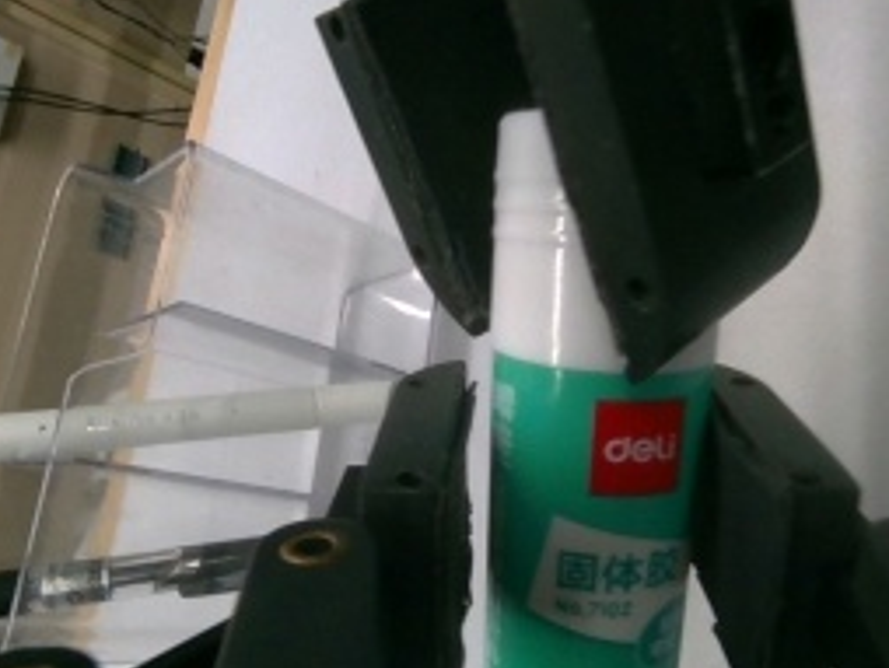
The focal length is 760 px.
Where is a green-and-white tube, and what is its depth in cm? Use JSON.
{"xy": [600, 431], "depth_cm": 7.0}
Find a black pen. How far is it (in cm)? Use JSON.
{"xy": [201, 568], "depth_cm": 18.6}
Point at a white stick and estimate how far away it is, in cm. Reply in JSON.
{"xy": [1, 438], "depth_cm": 19.4}
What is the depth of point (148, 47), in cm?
157.5
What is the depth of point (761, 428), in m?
0.075
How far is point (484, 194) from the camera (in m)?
0.093
